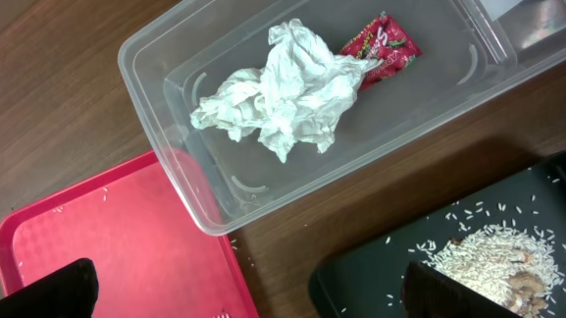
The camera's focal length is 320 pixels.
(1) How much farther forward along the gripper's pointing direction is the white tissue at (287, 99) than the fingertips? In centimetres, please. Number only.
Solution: 22.8
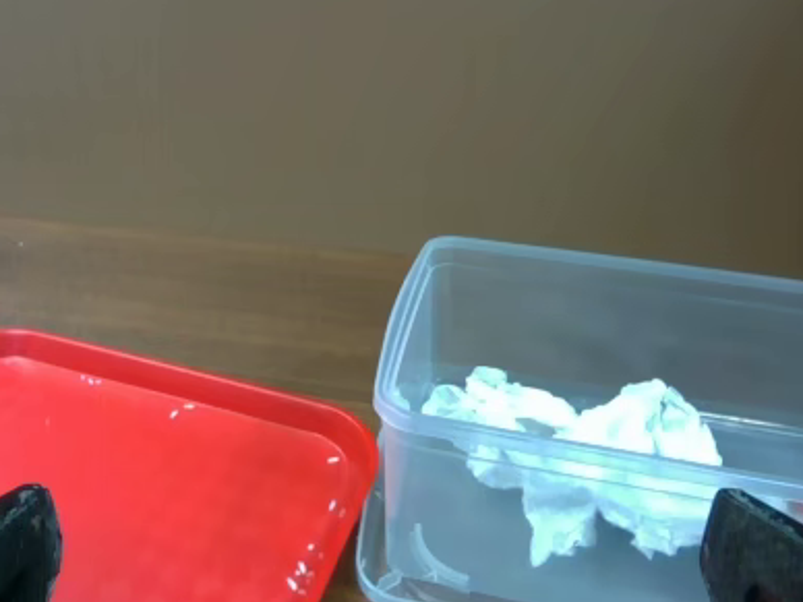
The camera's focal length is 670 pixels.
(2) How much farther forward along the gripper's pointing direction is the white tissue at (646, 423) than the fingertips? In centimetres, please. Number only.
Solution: 21.9
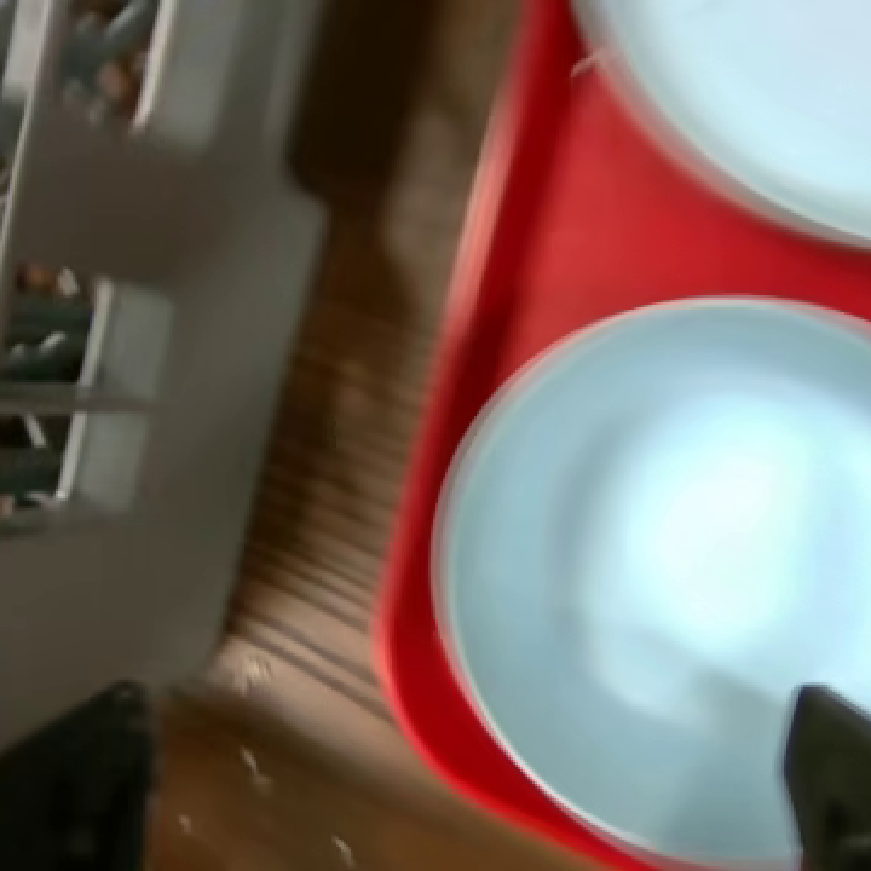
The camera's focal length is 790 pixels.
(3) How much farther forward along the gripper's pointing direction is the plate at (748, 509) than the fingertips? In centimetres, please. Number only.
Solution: 9.8
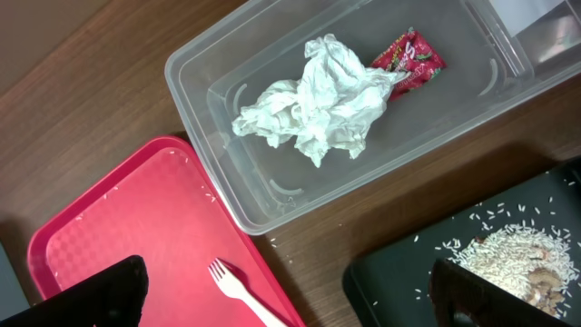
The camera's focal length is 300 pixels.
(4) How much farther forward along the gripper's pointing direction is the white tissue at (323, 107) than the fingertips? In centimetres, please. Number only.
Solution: 22.8
